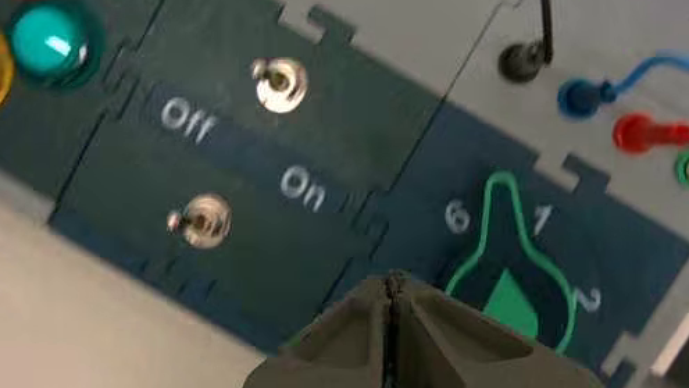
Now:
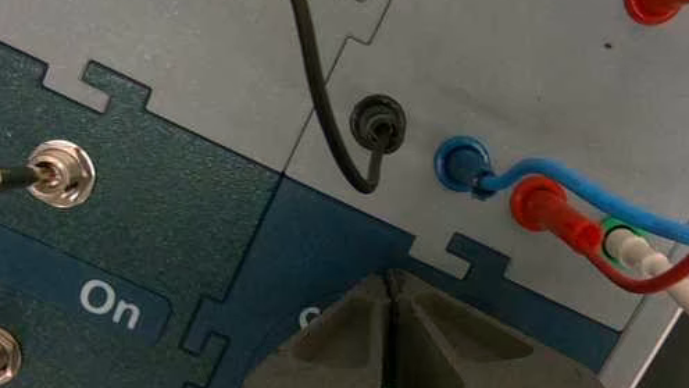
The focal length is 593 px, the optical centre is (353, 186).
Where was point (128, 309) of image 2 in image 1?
[316, 193]
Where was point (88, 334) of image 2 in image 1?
[281, 212]
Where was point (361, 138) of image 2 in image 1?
[506, 74]
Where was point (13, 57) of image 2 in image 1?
[261, 0]
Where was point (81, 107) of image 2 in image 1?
[302, 39]
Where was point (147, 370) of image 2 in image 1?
[323, 244]
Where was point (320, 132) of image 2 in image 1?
[475, 67]
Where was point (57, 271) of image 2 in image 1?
[267, 160]
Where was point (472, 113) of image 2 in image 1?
[589, 62]
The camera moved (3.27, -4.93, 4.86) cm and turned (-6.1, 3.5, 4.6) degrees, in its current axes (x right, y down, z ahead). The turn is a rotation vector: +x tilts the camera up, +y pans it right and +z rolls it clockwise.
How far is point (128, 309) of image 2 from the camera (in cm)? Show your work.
Same point in image 1: (316, 193)
Lens distortion: small
With the camera's turn undone = (316, 193) rotated by (6.1, -3.5, -4.6) degrees = (277, 134)
Parallax in y = 134 - 309 = -175 px
Pixels from centre = 134 - 186 = -52 px
Depth = (focal length · move down - pixels from centre · move ahead) / parallax = (593 · (-4.93) - (-52) · 4.86) / (-175) = (-2923.49 - (-252.72)) / (-175) = -2670.77 / (-175) = 15.3 cm
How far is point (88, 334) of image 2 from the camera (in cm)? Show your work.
Same point in image 1: (281, 212)
Lens distortion: small
With the camera's turn undone = (281, 212) rotated by (6.1, -3.5, -4.6) degrees = (244, 156)
Parallax in y = 156 - 334 = -178 px
Pixels from centre = 156 - 186 = -30 px
Depth = (focal length · move down - pixels from centre · move ahead) / parallax = (593 · (-4.93) - (-30) · 4.86) / (-178) = (-2923.49 - (-145.8)) / (-178) = -2777.69 / (-178) = 15.6 cm
